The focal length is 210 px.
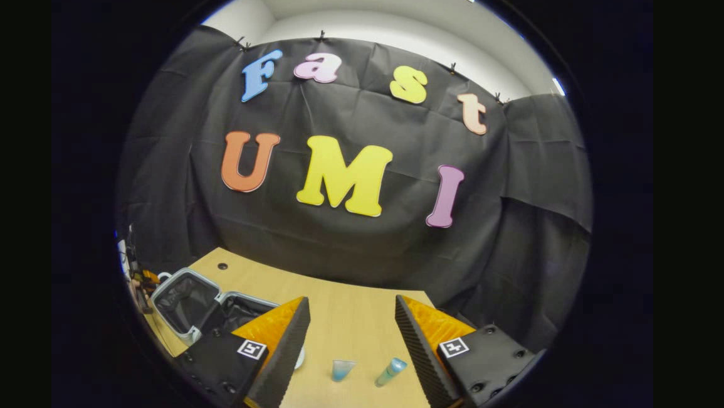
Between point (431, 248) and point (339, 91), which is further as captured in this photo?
point (431, 248)

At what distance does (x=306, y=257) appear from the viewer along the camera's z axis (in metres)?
0.825

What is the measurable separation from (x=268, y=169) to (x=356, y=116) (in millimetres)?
468

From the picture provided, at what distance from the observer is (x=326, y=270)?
840 mm

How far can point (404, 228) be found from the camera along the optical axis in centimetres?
80.9

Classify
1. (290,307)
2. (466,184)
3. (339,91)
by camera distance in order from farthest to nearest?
(466,184) → (339,91) → (290,307)

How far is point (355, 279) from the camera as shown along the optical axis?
2.805ft

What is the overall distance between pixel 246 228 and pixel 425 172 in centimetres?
86.9

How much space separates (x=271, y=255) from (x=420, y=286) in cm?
76.5

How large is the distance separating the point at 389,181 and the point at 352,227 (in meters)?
0.258

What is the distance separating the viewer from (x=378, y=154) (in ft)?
2.540

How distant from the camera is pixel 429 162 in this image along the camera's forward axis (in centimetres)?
80.7

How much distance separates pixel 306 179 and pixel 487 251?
3.486 feet

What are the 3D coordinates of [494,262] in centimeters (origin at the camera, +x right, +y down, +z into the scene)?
(77.8, 37.5, 90.7)

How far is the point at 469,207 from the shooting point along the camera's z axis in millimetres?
887

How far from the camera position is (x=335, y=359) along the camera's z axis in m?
0.377

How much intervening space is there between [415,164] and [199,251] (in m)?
1.276

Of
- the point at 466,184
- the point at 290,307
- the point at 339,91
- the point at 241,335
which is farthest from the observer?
the point at 466,184

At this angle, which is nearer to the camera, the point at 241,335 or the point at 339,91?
the point at 241,335

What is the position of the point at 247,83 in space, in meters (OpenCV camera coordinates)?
(-0.625, -0.776, 0.753)

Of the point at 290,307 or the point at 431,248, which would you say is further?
the point at 431,248

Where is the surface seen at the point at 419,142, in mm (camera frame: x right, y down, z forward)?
(254, -305, 800)

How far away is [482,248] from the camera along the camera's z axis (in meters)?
0.927
